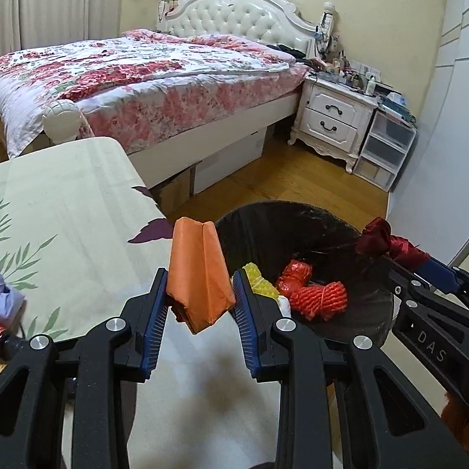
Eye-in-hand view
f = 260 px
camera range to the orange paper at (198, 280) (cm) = 10.5
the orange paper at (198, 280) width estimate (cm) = 2.6
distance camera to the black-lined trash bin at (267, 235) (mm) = 388
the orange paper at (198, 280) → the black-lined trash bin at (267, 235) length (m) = 0.302
